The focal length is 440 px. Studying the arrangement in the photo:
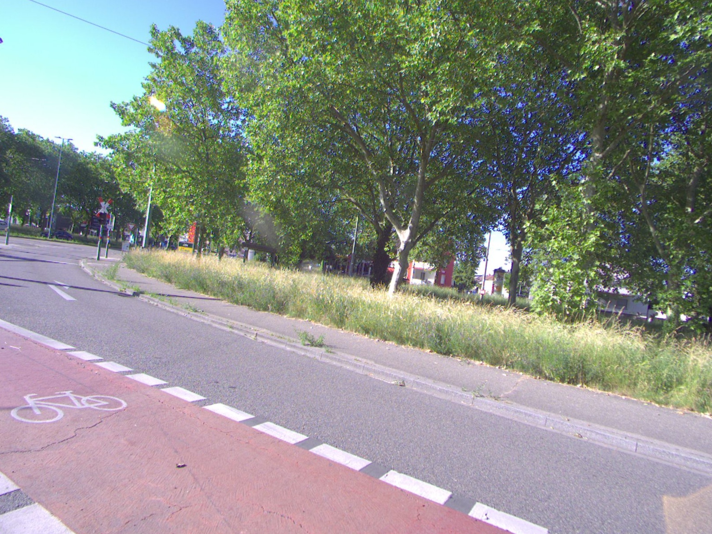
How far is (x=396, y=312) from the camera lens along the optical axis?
35.7 feet

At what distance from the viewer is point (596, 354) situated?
26.2ft

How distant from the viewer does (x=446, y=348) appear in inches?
358

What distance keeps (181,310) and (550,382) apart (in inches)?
360

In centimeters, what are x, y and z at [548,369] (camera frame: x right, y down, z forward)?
(351, 179, 790)

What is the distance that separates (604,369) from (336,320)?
600cm

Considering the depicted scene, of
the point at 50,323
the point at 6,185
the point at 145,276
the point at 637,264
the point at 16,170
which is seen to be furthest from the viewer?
the point at 16,170

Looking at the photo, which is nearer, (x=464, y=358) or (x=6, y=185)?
(x=464, y=358)

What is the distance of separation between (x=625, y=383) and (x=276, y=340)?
6464mm

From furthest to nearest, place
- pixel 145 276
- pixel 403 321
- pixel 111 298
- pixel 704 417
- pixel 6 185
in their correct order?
pixel 6 185 > pixel 145 276 > pixel 111 298 > pixel 403 321 > pixel 704 417

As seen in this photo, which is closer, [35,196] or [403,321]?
[403,321]

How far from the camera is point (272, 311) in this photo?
1265cm

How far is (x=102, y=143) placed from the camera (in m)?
24.3

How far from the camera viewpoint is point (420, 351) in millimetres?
9359

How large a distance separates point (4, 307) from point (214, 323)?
13.2ft

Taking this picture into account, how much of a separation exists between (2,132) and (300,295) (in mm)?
80553

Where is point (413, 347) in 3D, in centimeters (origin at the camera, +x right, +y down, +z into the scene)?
(125, 170, 957)

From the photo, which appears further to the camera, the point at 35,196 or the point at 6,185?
the point at 35,196

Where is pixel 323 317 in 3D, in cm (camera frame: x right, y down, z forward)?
(-87, 130, 1184)

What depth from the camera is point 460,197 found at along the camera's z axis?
98.5 ft

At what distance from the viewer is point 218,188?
1139 inches

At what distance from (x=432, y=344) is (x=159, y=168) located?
23.3m

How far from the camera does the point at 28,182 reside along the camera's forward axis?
2803 inches
